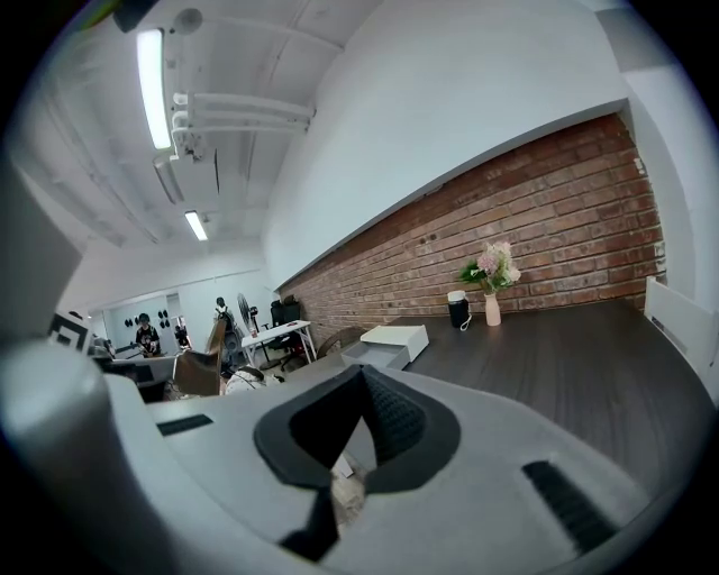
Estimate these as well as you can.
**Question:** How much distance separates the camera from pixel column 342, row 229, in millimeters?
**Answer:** 1273

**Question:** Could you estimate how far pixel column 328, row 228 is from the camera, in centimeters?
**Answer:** 141.9

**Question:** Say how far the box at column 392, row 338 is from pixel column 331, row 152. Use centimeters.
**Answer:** 141.1

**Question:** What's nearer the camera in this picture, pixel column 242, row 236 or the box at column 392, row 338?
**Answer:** box at column 392, row 338

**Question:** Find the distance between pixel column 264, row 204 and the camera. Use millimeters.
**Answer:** 3065

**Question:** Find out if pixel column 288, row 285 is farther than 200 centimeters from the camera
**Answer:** Yes

